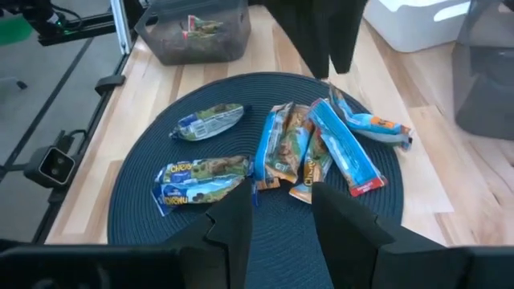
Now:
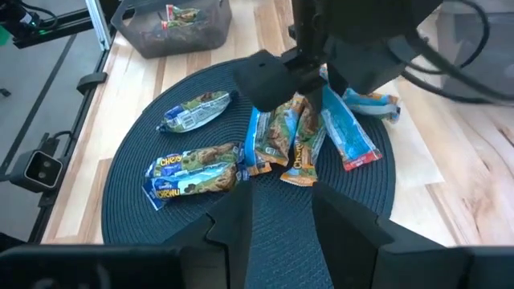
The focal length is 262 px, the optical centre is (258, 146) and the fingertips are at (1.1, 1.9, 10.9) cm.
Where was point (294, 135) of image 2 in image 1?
[304, 153]
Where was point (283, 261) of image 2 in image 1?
[286, 278]
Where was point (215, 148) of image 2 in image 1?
[226, 160]
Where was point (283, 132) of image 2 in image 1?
[294, 149]
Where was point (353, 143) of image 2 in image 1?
[360, 168]
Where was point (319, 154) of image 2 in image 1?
[327, 177]
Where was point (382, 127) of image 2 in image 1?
[393, 155]
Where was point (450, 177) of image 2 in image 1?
[461, 208]
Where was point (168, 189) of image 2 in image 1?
[176, 197]
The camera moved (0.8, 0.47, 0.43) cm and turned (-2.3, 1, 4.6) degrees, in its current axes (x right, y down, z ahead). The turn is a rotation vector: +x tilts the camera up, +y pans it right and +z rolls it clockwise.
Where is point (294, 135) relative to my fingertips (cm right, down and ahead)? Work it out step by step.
Match in image 1: (304, 153)
Lens distortion: small
Corrected for the turn = (304, 153) rotated by (2.3, -1, -4.6) degrees = (299, 139)
Shift in x = 299 - 294 = 5 px, too small to triangulate
Estimated depth ≈ 32.6 cm
Right of the camera = (x - centre x) * depth / focal length = (294 - 258) * 32.6 / 262 = 4.5 cm
Down from the camera = (y - centre y) * depth / focal length = (135 - 146) * 32.6 / 262 = -1.4 cm
From the fingertips = (right, down, depth) - fingertips = (4.5, -1.4, 32.6) - (1.1, 1.9, 10.9) = (3.4, -3.3, 21.7) cm
Between the fingers? no
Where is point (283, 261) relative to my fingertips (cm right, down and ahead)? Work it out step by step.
Match in image 1: (286, 278)
Lens distortion: small
Corrected for the turn = (286, 278) rotated by (2.3, -1, -4.6) degrees = (291, 262)
Shift in x = 291 - 283 = 8 px, too small to triangulate
Estimated depth ≈ 26.3 cm
Right of the camera = (x - centre x) * depth / focal length = (283 - 258) * 26.3 / 262 = 2.5 cm
Down from the camera = (y - centre y) * depth / focal length = (261 - 146) * 26.3 / 262 = 11.5 cm
From the fingertips = (right, down, depth) - fingertips = (2.5, 11.5, 26.3) - (1.1, 1.9, 10.9) = (1.4, 9.6, 15.4) cm
Between the fingers? no
